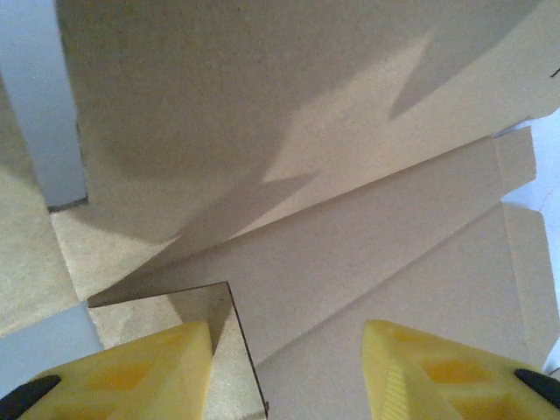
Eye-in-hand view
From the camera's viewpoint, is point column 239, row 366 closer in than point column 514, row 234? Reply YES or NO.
YES.
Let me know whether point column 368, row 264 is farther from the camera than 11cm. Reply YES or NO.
YES.
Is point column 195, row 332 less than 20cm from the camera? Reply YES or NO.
YES.
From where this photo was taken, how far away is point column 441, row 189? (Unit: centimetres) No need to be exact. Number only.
21
